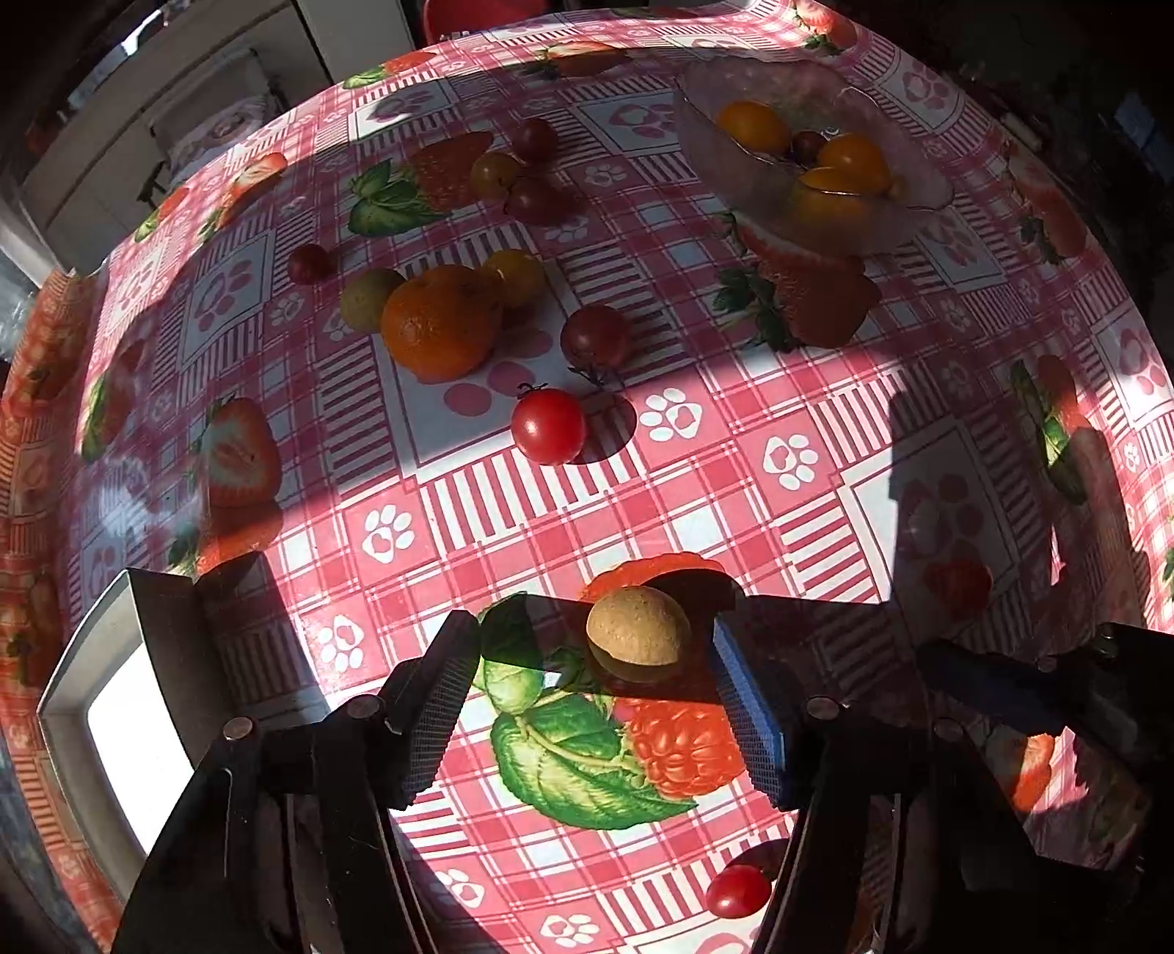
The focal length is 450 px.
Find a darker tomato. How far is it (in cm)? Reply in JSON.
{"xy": [596, 336], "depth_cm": 12.8}
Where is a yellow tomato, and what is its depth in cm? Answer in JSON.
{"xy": [518, 277], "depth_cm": 13.6}
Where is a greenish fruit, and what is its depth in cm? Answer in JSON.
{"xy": [371, 299], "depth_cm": 13.3}
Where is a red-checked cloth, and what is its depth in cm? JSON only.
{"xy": [734, 456], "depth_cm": 13.5}
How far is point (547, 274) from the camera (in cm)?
15.5
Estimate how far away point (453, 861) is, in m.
0.109
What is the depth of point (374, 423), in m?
0.144
